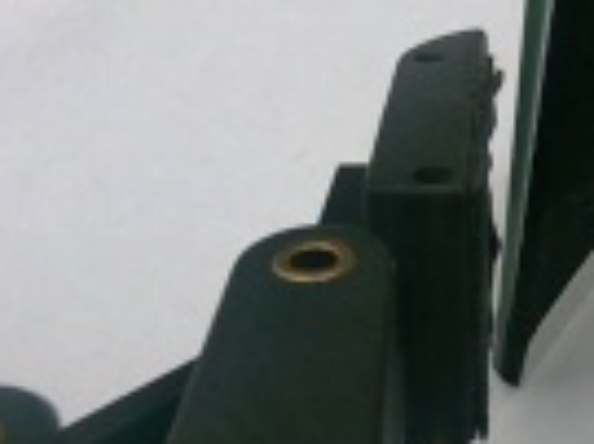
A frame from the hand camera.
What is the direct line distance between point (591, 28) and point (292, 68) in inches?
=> About 5.2 inches.
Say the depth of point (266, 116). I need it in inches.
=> Estimated at 8.4 inches.
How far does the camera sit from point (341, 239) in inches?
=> Point (341, 239) sits about 3.2 inches away.
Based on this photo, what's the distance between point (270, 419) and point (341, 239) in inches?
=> Looks like 0.8 inches.
